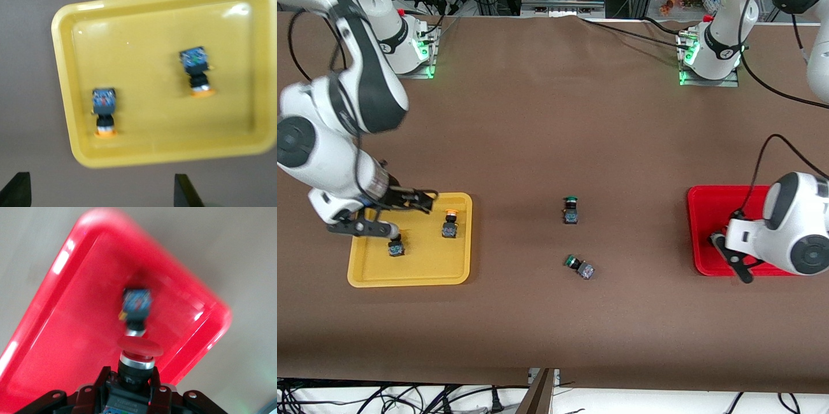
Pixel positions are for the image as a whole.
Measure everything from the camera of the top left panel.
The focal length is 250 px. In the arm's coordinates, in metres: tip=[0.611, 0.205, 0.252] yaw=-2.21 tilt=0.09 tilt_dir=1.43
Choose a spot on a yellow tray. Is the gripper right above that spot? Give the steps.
Yellow tray: at (158, 19)
Where the gripper would land: (125, 101)
Error right in the picture ≈ 0.054 m
Error up in the picture ≈ 0.134 m
Picture right, in the arm's axes = (cos(yaw), sin(yaw)) = (cos(-2.21), sin(-2.21)) = (-0.597, -0.803)
Picture up, in the arm's axes = (-sin(yaw), cos(yaw)) = (0.803, -0.597)
Move = error right · picture right + error up · picture up = 0.054 · (-0.597, -0.803) + 0.134 · (0.803, -0.597) = (0.075, -0.123) m
Target = tip + move = (0.611, 0.205) + (0.075, -0.123) = (0.686, 0.082) m
Distance to move = √(0.075² + (-0.123)²) = 0.144 m
Lined up (within 0.02 m)? 0.144 ≥ 0.02, so no
